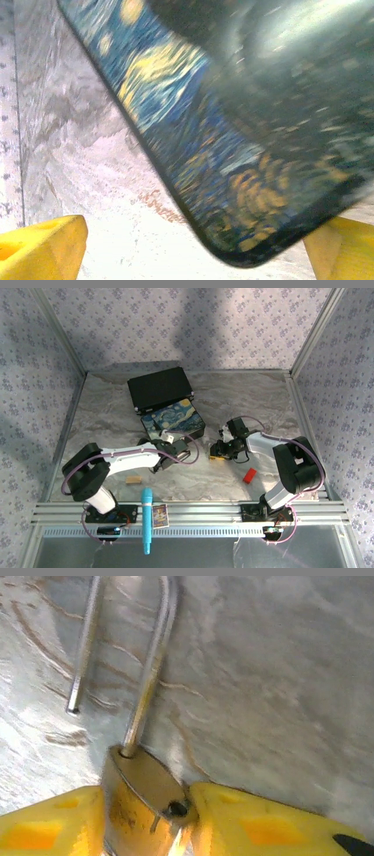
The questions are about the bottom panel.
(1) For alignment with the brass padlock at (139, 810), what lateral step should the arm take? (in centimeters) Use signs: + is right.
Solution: -0.3
